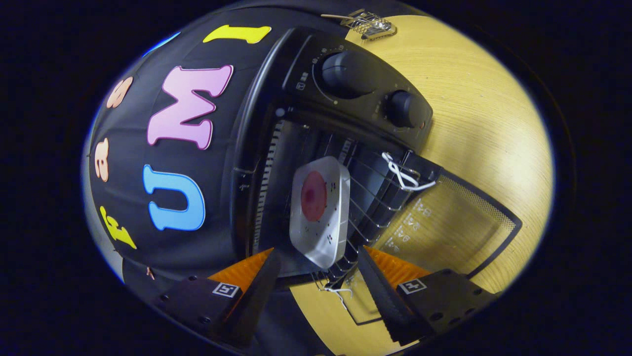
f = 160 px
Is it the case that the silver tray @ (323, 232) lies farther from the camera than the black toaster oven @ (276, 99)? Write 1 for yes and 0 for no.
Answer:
1
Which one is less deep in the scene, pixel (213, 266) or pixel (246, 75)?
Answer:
pixel (246, 75)
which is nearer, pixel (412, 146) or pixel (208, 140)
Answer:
pixel (412, 146)
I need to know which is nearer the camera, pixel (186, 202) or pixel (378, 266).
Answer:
pixel (378, 266)
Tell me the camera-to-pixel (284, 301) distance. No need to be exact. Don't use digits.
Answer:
fifty-six centimetres
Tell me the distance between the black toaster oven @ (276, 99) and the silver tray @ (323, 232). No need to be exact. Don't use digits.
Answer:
eighteen centimetres
